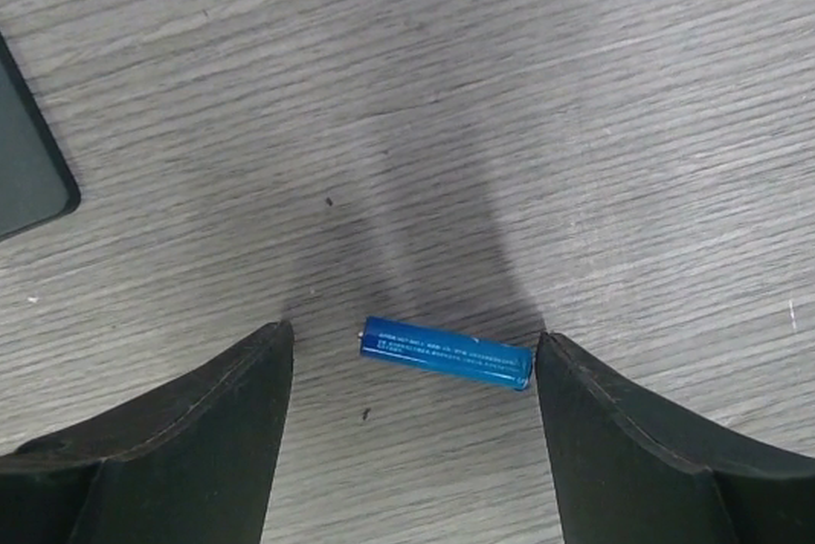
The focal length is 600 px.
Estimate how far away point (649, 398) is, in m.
0.101
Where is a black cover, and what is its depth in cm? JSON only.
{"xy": [2, 181], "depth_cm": 13.7}
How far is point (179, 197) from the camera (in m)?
0.143
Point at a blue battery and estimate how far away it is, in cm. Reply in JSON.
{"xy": [440, 350], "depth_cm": 14.6}
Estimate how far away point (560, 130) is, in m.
0.143
